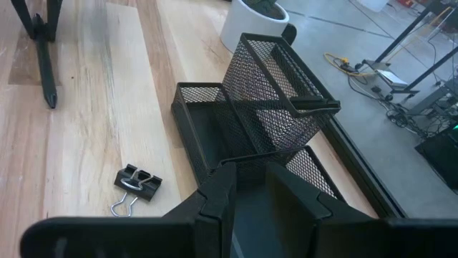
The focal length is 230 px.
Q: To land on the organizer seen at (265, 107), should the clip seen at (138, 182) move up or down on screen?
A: up
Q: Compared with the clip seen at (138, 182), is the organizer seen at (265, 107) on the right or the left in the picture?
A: right
